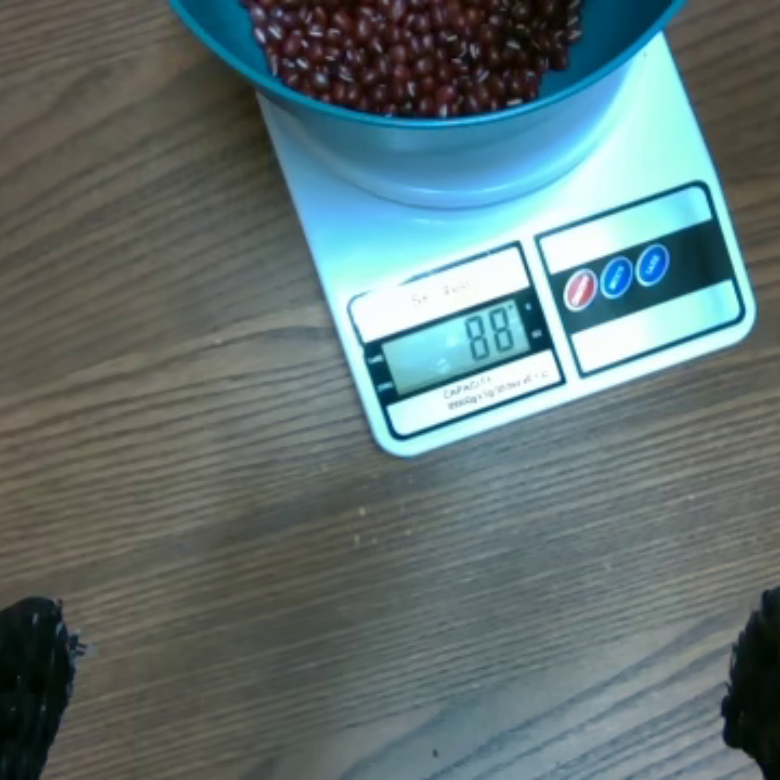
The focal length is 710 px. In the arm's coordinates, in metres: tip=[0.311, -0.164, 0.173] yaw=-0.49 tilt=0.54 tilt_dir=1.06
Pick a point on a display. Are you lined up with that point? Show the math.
Display: at (466, 343)
Where the gripper would land: (404, 520)
Gap right in the image: about 0.022 m
Gap up in the image: about 0.067 m
Image right, in the arm's axes = (cos(yaw), sin(yaw)) = (cos(-0.49), sin(-0.49)) = (0.882, -0.471)
Image up, in the arm's axes = (-sin(yaw), cos(yaw)) = (0.471, 0.882)
Move = gap right * image right + gap up * image up = 0.022 * (0.882, -0.471) + 0.067 * (0.471, 0.882) = (0.051, 0.049) m
New position = tip + move = (0.311, -0.164) + (0.051, 0.049) = (0.362, -0.115) m
Distance to move = sqrt(0.051^2 + 0.049^2) = 0.071 m
Lined up (within 0.02 m)? 0.071 >= 0.02, so no
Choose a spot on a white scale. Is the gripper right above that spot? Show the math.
White scale: at (538, 295)
Where the gripper would land: (404, 520)
Gap right in the image: about 0.048 m
Gap up in the image: about 0.084 m
Image right, in the arm's axes = (cos(yaw), sin(yaw)) = (cos(-0.49), sin(-0.49)) = (0.882, -0.471)
Image up, in the arm's axes = (-sin(yaw), cos(yaw)) = (0.471, 0.882)
Move = gap right * image right + gap up * image up = 0.048 * (0.882, -0.471) + 0.084 * (0.471, 0.882) = (0.082, 0.051) m
New position = tip + move = (0.311, -0.164) + (0.082, 0.051) = (0.393, -0.113) m
Distance to move = sqrt(0.082^2 + 0.051^2) = 0.097 m
Lined up (within 0.02 m)? 0.097 >= 0.02, so no
